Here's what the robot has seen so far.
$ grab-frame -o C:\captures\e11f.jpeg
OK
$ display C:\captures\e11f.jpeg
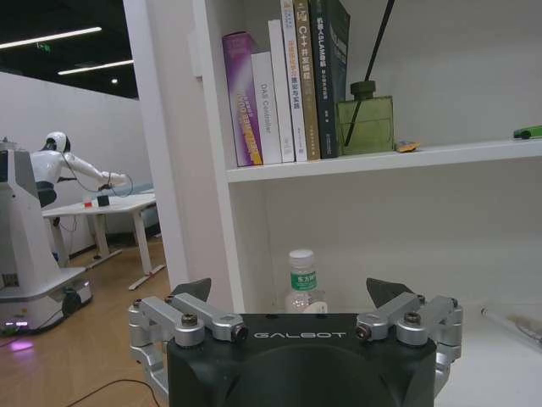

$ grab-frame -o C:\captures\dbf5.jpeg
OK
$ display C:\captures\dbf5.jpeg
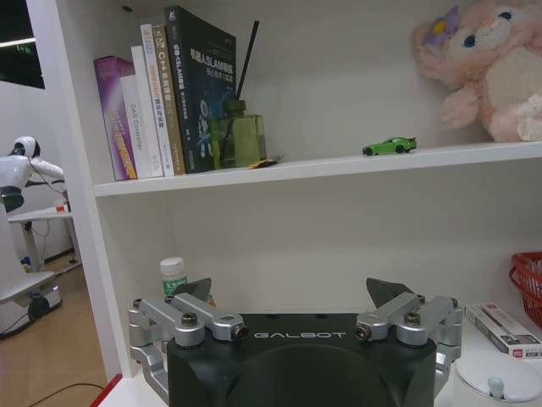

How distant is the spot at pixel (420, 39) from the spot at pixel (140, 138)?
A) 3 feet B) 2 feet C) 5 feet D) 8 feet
B) 2 feet
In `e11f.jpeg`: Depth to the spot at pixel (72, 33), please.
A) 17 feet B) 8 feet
A) 17 feet
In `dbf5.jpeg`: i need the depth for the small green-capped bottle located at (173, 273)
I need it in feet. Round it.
2 feet.
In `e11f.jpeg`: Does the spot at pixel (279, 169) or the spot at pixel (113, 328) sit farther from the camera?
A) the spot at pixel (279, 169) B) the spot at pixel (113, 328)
B) the spot at pixel (113, 328)
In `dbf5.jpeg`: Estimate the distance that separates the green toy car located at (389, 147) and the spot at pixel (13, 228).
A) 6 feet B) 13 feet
B) 13 feet
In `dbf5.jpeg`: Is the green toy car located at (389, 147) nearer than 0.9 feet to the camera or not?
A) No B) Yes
A) No
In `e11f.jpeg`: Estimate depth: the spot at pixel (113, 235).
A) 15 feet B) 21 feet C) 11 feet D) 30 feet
A) 15 feet
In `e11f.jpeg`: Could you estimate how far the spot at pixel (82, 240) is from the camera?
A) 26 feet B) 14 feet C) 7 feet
B) 14 feet
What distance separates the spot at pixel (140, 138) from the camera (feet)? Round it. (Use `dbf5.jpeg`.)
2 feet.
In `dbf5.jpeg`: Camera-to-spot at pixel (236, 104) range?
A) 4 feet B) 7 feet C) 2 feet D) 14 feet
C) 2 feet
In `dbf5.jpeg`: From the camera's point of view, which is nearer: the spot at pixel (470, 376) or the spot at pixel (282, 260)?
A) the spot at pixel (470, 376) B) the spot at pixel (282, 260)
A) the spot at pixel (470, 376)
